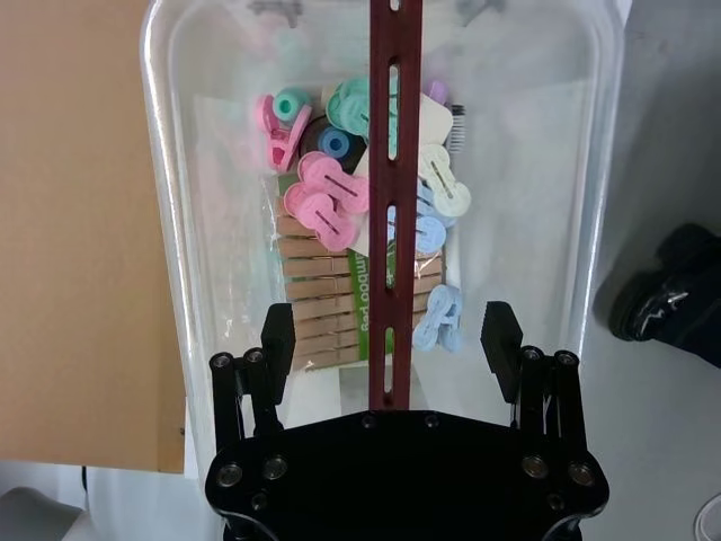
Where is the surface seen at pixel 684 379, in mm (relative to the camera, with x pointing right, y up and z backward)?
(796, -264, -1068)

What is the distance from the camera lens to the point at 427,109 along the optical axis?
0.306 m

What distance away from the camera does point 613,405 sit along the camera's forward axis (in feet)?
3.553

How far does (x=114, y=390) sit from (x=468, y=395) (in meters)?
0.334

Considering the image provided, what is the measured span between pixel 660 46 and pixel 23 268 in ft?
3.771

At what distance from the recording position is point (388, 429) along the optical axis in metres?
0.120

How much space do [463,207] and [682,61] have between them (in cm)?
93.3

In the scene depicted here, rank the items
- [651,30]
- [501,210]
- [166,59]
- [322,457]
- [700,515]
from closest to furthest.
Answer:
[322,457]
[166,59]
[501,210]
[651,30]
[700,515]

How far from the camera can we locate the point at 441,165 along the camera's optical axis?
1.025ft

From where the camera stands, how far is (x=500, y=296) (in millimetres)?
351

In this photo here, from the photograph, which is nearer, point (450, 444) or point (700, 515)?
point (450, 444)

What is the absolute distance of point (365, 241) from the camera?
0.320m

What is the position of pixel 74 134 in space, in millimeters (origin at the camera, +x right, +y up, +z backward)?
(-232, 112, -358)

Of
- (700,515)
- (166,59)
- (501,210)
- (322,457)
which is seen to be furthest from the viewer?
(700,515)

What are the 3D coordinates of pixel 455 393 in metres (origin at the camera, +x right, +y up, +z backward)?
(0.079, -0.100, -0.361)

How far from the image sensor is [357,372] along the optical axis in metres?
0.344

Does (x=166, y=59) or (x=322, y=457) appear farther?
(x=166, y=59)

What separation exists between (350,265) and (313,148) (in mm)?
90

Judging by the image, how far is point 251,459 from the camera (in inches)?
4.41

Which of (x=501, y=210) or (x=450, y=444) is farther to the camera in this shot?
(x=501, y=210)

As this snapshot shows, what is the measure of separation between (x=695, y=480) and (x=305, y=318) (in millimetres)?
1309

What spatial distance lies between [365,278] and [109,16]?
27.9 cm

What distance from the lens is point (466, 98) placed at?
32.1 cm
